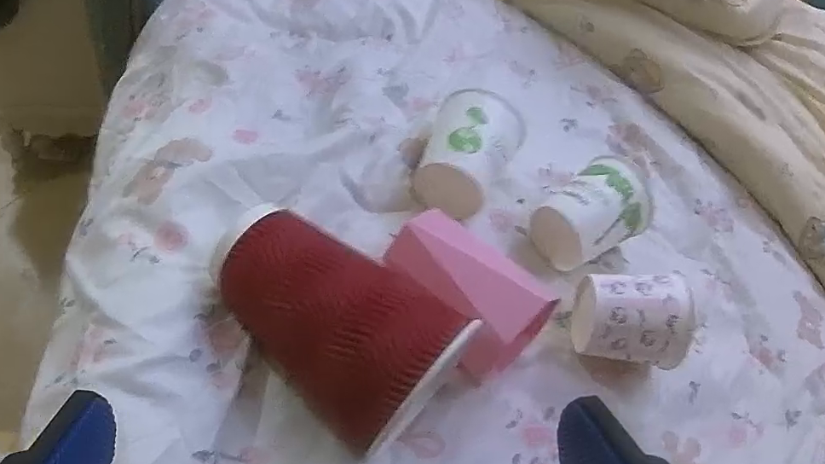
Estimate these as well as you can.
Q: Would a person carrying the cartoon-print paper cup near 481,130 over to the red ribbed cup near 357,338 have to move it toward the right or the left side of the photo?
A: left
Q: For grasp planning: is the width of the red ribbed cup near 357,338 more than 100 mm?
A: no
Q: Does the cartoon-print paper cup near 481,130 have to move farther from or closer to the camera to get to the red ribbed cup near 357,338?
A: closer
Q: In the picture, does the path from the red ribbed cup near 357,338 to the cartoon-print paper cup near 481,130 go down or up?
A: up
